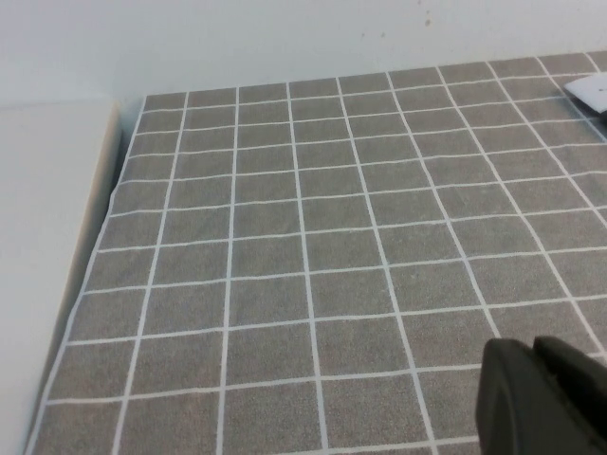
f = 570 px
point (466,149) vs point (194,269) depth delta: 10.1 centimetres
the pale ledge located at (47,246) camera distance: 41.9 centimetres
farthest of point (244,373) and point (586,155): Point (586,155)
